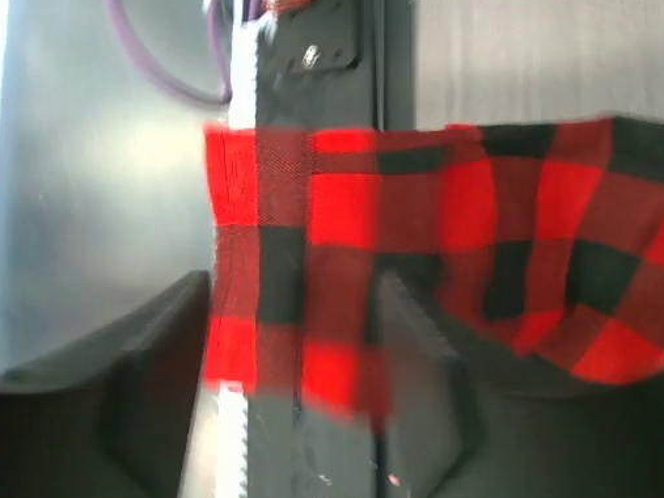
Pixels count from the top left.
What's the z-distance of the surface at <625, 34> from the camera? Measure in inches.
12.2 inches

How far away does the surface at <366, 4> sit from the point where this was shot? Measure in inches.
15.0 inches

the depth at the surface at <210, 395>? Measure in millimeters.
420 millimeters

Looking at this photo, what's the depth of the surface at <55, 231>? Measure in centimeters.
52.2 centimeters

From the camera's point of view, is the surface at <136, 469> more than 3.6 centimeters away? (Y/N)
Y

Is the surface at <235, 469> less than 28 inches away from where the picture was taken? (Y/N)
Y

